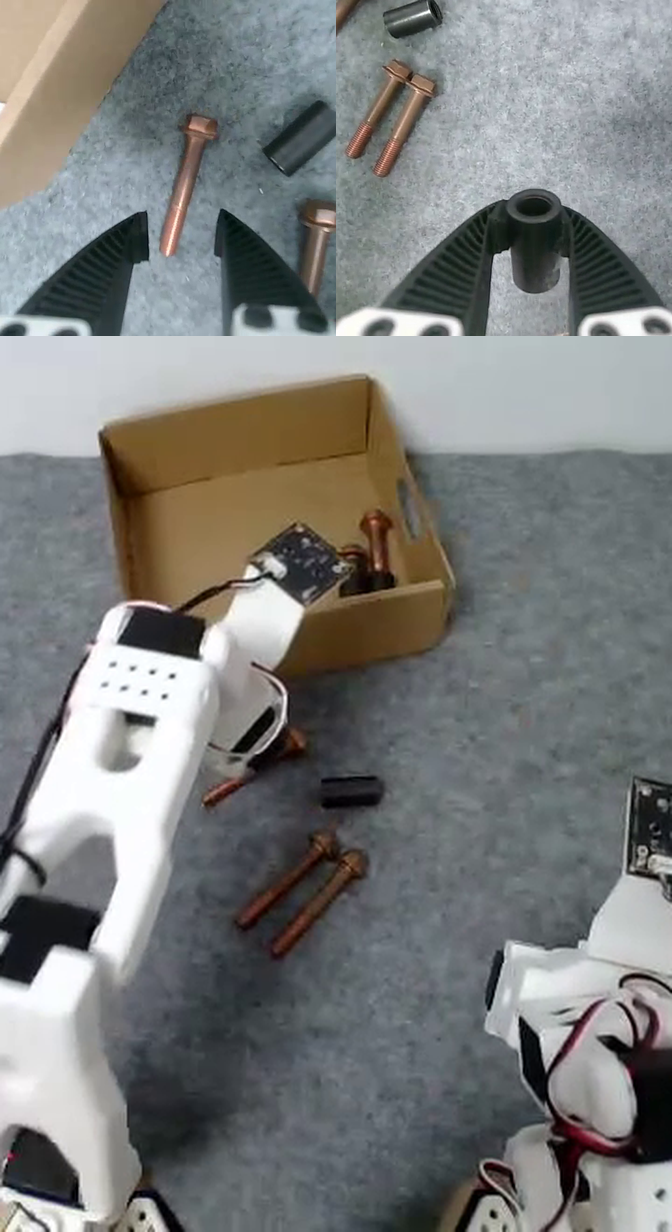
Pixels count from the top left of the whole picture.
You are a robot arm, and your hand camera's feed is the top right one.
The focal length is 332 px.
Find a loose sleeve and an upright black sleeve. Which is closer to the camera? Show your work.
Loose sleeve: pixel (412, 17), depth ≈ 21.8 cm
Upright black sleeve: pixel (533, 242), depth ≈ 11.6 cm
Comparison: 11.6 < 21.8
Closer to the camera: upright black sleeve
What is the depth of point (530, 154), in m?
0.218
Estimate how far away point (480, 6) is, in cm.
22.7
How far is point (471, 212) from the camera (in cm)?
22.3
